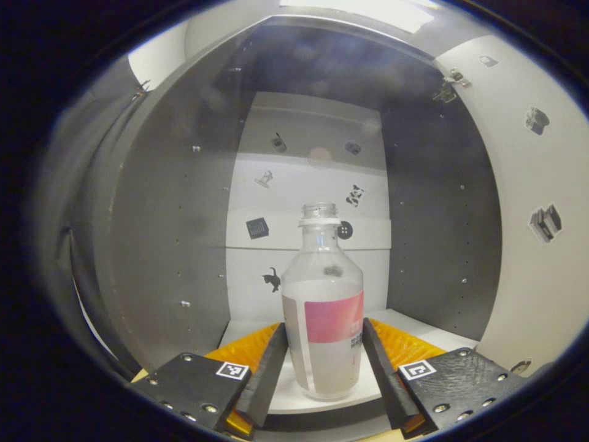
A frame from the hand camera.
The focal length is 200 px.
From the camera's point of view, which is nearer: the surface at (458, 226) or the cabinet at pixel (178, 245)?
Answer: The closer one is the cabinet at pixel (178, 245).
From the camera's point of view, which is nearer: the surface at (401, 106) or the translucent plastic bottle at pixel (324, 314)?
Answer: The closer one is the translucent plastic bottle at pixel (324, 314).
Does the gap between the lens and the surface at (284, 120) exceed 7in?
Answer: yes
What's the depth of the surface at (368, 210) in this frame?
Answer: The surface at (368, 210) sits about 423mm away.
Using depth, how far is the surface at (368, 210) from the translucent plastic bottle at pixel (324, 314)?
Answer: That's roughly 367mm.
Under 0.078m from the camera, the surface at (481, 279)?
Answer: no
